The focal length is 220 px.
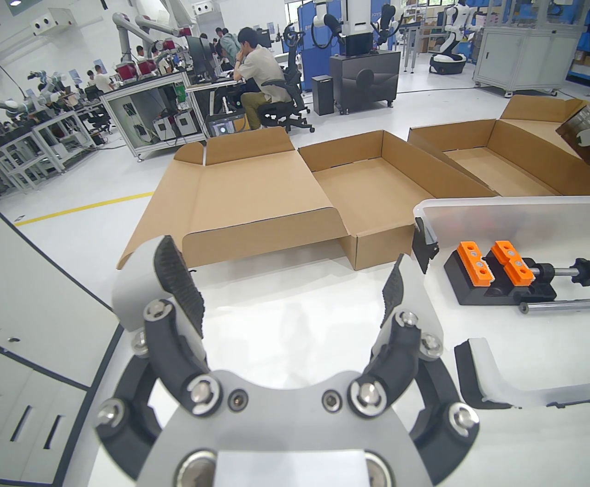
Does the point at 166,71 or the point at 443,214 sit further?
the point at 166,71

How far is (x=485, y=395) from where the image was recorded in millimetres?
133

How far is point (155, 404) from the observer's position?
0.746 feet

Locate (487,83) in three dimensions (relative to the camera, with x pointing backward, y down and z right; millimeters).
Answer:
(-3073, -2486, 3109)

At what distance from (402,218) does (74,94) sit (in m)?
6.509

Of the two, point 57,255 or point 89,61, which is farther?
point 89,61

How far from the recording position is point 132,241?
0.266 meters

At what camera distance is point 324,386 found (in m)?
0.061

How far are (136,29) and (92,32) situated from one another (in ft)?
11.090

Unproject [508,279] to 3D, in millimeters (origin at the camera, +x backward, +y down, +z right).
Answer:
(-227, 37, 244)

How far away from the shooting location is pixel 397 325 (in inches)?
3.22

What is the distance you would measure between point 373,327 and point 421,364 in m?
0.188

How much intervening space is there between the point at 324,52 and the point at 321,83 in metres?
0.803

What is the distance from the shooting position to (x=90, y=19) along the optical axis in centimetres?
396.3

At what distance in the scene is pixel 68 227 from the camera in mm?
1964

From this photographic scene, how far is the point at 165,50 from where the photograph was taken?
272.3 cm

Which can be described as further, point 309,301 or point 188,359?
point 309,301
